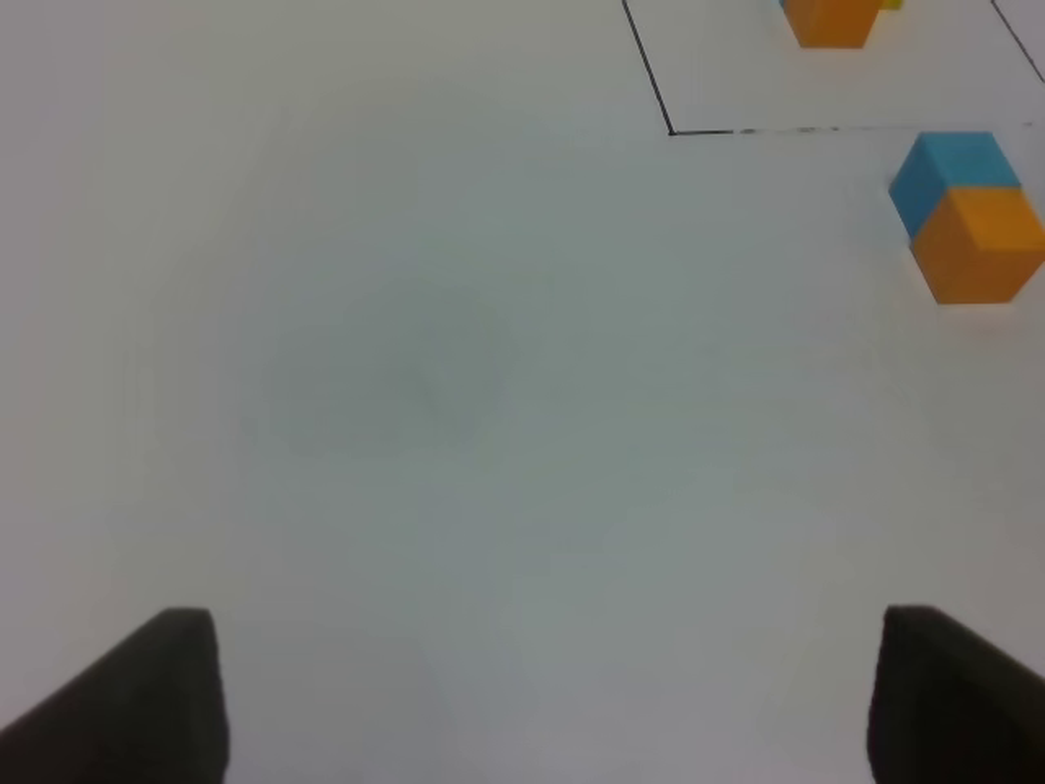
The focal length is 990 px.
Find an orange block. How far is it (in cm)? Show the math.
Location: (977, 249)
Edge pixels: (978, 187), (978, 302)
Size in the image = 302 - 187 = 115 px
True size ~ 5.4 cm
Distance = focal length * true size / size in the image = 990 * 5.4 / 115 = 46.5 cm
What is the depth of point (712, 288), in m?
0.47
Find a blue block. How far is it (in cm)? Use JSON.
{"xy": [944, 162], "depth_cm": 47.2}
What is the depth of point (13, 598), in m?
0.35
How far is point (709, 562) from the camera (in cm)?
38.4
